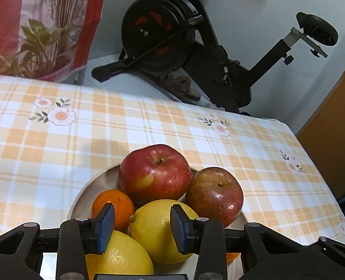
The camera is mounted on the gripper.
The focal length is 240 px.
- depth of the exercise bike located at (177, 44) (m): 1.178
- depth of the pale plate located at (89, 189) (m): 0.205
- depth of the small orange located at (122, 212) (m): 0.191
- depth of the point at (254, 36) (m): 1.205
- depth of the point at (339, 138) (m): 0.677
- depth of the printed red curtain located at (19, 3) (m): 0.451
